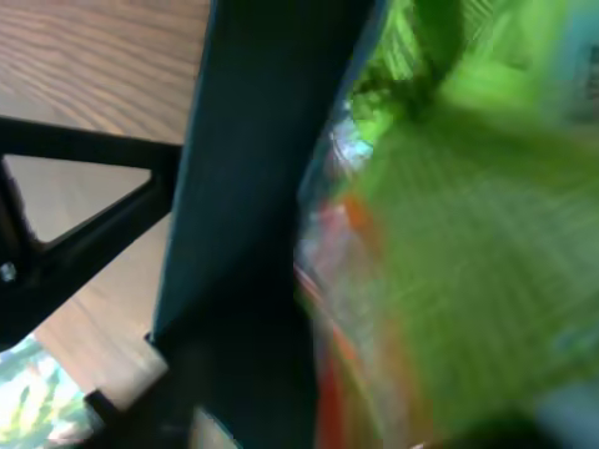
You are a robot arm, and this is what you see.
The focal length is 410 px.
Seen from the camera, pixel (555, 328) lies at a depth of 11.0 cm.
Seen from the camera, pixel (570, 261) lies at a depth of 11.0 cm.
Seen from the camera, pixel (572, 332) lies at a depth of 10.8 cm.
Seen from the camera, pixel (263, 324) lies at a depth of 16.0 cm.
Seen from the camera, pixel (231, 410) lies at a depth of 13.2 cm.
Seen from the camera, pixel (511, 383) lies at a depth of 11.2 cm.
